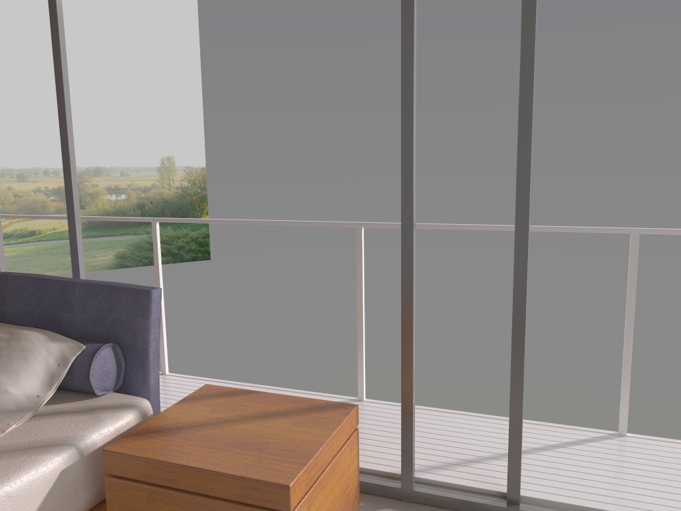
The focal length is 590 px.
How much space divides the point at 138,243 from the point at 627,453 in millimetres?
21088

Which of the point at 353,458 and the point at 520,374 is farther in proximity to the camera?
the point at 520,374

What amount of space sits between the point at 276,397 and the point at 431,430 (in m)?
1.12

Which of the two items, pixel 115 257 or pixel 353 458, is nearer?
pixel 353 458

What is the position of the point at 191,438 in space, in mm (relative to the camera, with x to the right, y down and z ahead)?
(-465, 569, 1838)

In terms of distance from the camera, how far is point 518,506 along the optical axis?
232cm

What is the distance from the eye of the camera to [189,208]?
22.6m

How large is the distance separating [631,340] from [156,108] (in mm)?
21209

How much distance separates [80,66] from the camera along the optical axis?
20114 mm

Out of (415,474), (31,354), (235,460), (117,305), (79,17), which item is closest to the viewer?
(235,460)

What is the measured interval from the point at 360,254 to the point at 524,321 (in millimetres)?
1165

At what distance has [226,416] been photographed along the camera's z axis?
1994 mm

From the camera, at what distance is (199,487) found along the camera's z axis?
5.46 feet

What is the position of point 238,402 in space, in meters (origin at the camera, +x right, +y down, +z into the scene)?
(-0.36, 0.53, 2.10)

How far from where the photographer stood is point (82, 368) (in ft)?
7.00

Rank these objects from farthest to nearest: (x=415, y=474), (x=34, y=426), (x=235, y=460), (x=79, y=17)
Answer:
(x=79, y=17), (x=415, y=474), (x=34, y=426), (x=235, y=460)

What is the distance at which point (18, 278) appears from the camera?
97.8 inches

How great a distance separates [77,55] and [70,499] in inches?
840

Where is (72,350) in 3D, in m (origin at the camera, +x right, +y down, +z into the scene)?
(-0.98, 0.35, 2.16)

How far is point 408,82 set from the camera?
220 cm

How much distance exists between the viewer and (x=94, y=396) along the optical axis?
7.11 feet

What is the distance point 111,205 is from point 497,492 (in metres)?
21.0
